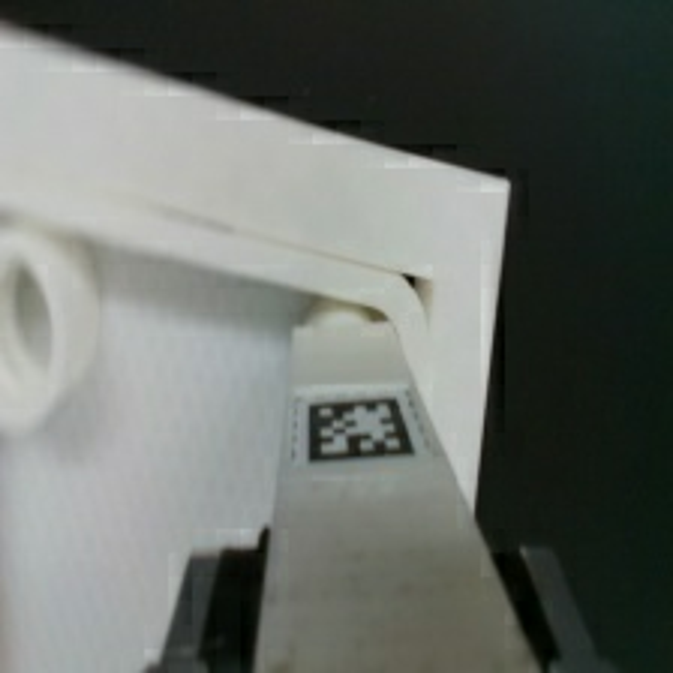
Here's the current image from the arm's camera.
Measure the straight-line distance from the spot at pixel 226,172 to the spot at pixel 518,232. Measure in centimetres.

Close to 10.7 centimetres.

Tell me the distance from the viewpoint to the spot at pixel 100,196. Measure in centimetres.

Roughly 14.3 centimetres.

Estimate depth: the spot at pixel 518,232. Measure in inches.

7.0 inches from the camera.

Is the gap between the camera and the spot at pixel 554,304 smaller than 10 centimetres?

no

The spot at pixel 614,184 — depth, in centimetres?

17.8 centimetres or so.

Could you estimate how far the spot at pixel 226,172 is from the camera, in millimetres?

It's roughly 143 millimetres from the lens.

